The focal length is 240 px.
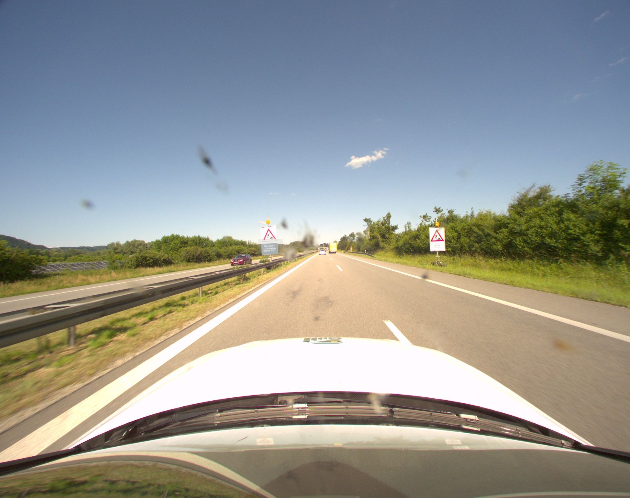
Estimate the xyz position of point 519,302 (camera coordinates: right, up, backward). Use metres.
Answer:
(5.34, -1.45, -6.28)

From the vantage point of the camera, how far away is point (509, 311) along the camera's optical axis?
18.0 ft

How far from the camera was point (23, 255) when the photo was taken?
20145mm

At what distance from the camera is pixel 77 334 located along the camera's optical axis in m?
3.92

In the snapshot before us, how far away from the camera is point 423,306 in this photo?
6.03 meters

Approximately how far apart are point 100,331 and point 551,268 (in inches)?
679

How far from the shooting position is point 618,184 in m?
11.4

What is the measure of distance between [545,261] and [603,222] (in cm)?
270

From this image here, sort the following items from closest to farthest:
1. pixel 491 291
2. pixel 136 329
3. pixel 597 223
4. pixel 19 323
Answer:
pixel 19 323 < pixel 136 329 < pixel 491 291 < pixel 597 223

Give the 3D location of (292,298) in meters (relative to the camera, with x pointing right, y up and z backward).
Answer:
(-0.84, -1.56, -7.27)

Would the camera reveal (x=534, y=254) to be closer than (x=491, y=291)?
No

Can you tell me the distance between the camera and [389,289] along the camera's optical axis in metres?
8.52

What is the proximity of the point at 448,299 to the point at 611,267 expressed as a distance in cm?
851

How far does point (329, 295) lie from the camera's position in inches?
299

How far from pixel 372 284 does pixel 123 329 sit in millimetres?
7973

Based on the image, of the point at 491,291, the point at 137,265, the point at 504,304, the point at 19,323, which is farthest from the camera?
the point at 137,265

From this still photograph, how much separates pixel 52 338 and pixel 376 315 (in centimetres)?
613

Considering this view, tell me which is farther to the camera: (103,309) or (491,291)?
(491,291)

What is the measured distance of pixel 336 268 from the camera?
18.4 meters

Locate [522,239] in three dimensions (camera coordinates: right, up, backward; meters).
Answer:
(12.07, 0.50, -14.03)

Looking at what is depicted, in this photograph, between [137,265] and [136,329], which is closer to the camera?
[136,329]

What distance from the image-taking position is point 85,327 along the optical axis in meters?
4.73

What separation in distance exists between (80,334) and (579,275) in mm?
16411
